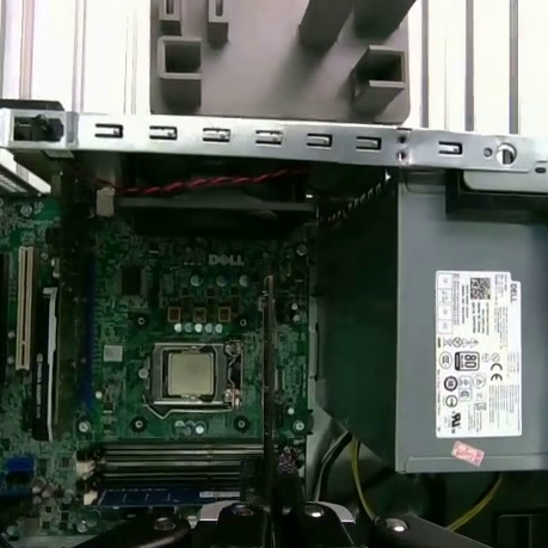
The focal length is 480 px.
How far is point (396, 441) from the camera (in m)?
0.217
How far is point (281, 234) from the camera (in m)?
0.295
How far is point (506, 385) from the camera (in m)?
0.222
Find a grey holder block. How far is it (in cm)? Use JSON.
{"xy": [377, 78], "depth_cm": 36.3}
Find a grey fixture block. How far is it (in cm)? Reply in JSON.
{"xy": [325, 18], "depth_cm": 34.5}
